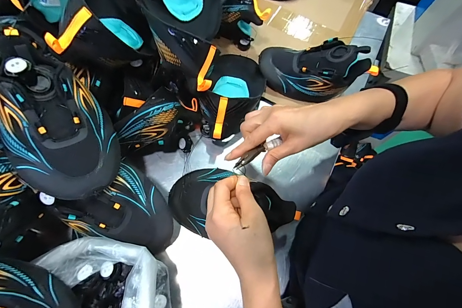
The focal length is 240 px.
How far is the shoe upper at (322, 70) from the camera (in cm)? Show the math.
Opposite edges: (264, 77), (372, 62)
Real size ≈ 20.9 cm
Apparent size = √((372 - 264)² + (77 - 62)²) = 109 px
Depth = focal length · real size / apparent size = 240 · 20.9 / 109 = 46.0 cm
